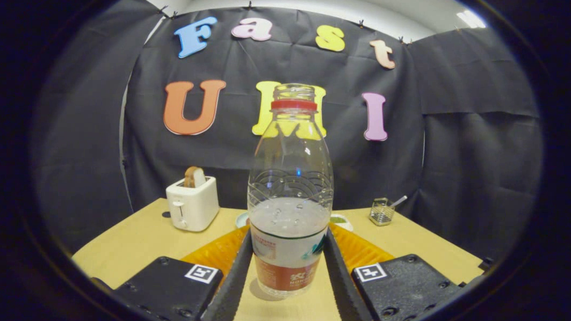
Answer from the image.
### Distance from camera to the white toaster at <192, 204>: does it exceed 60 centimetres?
no

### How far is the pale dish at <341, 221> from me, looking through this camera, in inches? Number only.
22.5

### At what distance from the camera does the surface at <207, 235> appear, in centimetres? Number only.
46.1

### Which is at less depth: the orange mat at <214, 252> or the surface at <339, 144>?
orange mat at <214, 252>

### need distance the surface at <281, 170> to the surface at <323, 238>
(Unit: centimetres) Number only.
6.9

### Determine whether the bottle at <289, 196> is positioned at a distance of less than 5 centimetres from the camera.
no

